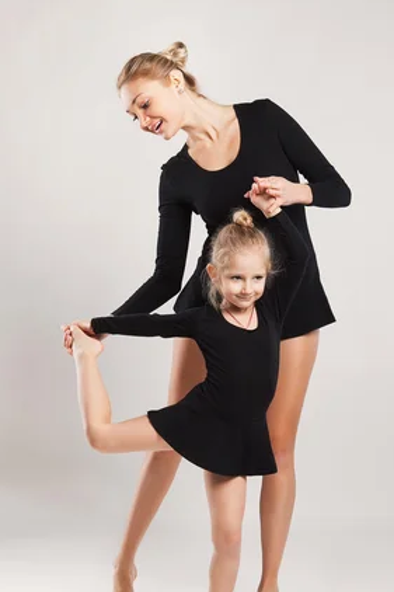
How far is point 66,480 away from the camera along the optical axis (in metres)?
4.73

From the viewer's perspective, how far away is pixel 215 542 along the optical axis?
3.18 m

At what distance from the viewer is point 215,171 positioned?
3.33 meters

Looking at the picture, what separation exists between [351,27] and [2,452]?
2213mm

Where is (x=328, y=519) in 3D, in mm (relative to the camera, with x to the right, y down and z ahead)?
(471, 799, 4383)

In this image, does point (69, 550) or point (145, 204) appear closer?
point (69, 550)

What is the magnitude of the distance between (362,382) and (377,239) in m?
0.59

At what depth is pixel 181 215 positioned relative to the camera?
3.48 meters

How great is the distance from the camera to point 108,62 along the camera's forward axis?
4947mm

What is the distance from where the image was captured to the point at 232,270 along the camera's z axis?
3088 mm

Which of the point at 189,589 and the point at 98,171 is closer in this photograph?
the point at 189,589

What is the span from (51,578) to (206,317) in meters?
1.14

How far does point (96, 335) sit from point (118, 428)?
28 cm

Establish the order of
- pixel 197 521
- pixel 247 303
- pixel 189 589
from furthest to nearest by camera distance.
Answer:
pixel 197 521 → pixel 189 589 → pixel 247 303

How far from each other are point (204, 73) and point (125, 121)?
366 millimetres

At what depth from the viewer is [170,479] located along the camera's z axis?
139 inches

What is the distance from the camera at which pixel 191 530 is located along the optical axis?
4.31 meters

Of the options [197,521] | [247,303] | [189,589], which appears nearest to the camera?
[247,303]

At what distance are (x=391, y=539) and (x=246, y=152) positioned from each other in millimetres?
1585

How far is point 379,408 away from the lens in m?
5.01

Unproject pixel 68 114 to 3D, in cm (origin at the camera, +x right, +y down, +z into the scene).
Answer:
(-52, -73, 497)

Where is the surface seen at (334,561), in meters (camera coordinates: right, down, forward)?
(0.44, 0.86, 3.95)

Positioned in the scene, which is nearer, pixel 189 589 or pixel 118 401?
pixel 189 589
